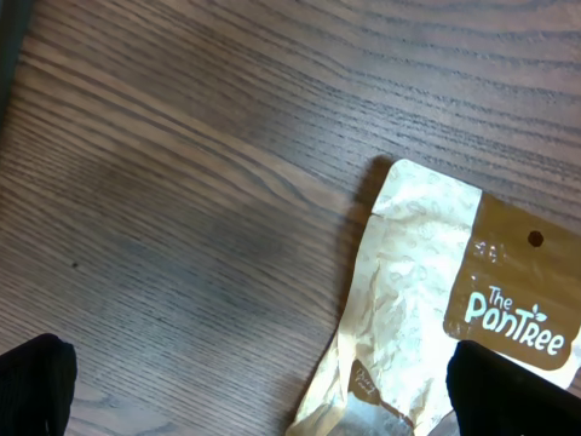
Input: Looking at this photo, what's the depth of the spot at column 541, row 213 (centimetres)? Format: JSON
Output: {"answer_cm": 20.8}
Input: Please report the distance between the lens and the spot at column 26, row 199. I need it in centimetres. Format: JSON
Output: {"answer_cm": 19.2}
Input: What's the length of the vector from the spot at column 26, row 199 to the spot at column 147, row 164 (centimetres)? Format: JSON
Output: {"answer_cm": 6.7}
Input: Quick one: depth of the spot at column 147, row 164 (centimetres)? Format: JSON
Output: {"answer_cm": 19.2}
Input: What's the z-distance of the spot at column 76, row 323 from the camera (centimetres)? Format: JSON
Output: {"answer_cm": 20.6}
